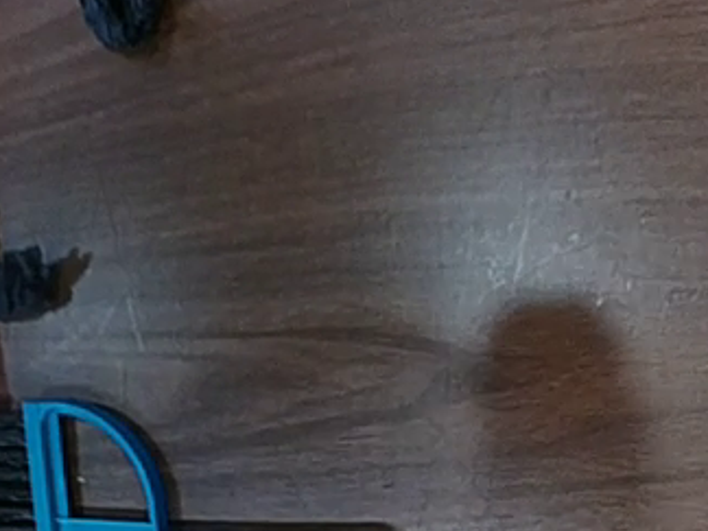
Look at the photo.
From where the picture was taken, the spot at pixel column 545, row 311 is about 0.200 metres away.
Relative to the camera, the spot at pixel column 700, row 302 sits at a depth of 0.190 metres.
From the lens, the spot at pixel column 580, row 385 is about 0.196 metres away.
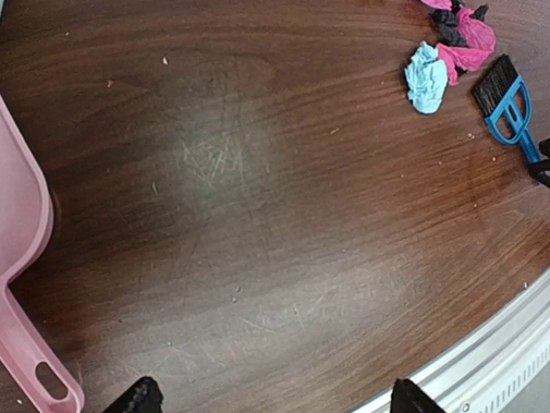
From where the picture was taken, the spot at pixel column 104, row 391 is about 0.198 metres away.
Relative to the camera, the spot at pixel column 17, row 267 sits at a depth of 0.157 metres.
From the lens, the spot at pixel column 298, row 45 is about 0.258 metres away.
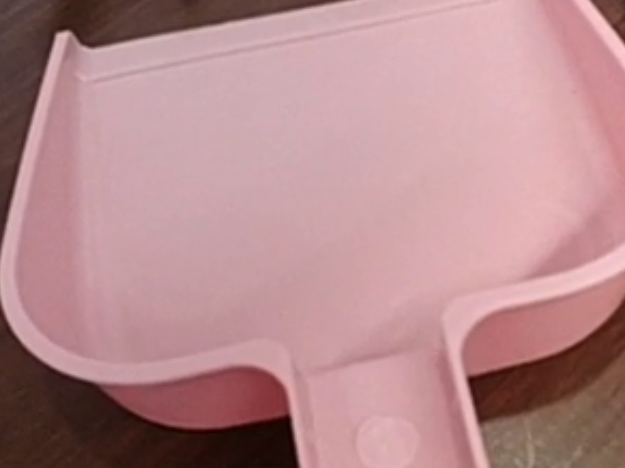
From where the picture was taken, the spot at pixel column 583, row 466 is about 0.125 metres away.
Relative to the camera, the spot at pixel column 299, row 305 sits at a depth of 0.152 metres.
From the lens, the spot at pixel column 187, row 402 is about 0.123 metres away.
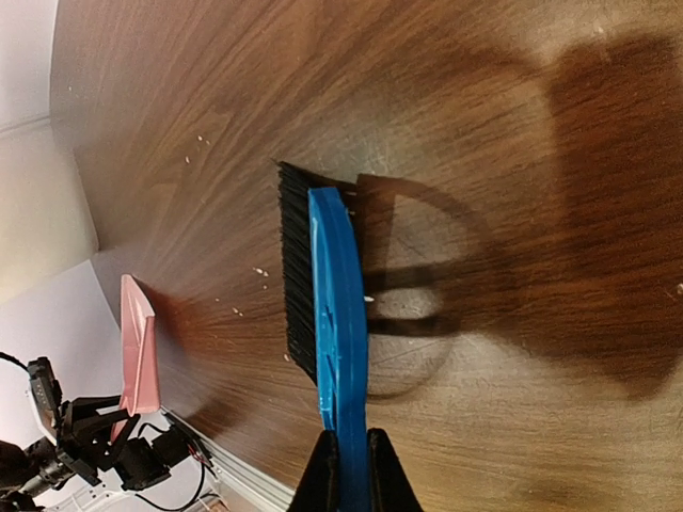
From where the picture was taken, the spot at pixel column 471, row 80 is about 0.076 metres away.
Relative to the camera, the spot at pixel column 315, row 264 sits at a depth of 0.120 metres.
From the lens, the spot at pixel column 377, row 196 is about 0.108 metres away.
